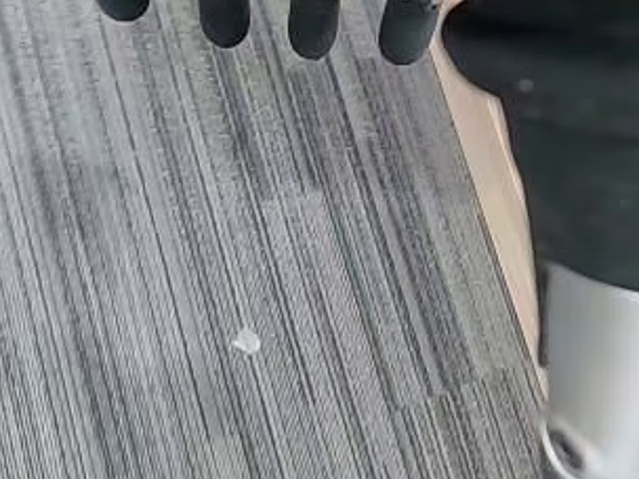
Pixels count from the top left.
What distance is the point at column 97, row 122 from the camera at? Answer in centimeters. It's roughly 63.3 cm from the lens.
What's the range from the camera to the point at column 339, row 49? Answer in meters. Depth: 0.771 m.
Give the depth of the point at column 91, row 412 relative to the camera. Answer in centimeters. Around 58.6 cm.
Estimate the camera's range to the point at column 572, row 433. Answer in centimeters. Estimated at 8.8 cm.
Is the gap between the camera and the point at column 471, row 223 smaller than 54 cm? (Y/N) N.
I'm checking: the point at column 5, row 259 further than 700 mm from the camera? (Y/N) N.
